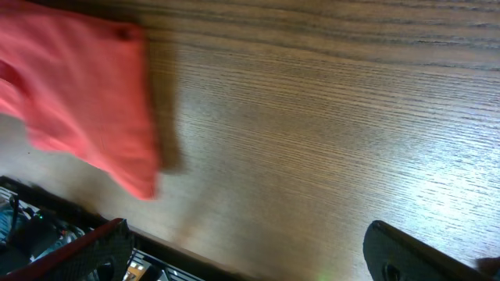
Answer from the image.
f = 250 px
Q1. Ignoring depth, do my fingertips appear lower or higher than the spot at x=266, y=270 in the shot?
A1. Higher

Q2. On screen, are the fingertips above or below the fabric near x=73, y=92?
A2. Below

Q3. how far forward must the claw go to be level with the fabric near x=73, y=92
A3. About 16.0 cm

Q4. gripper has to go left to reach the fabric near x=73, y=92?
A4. Yes

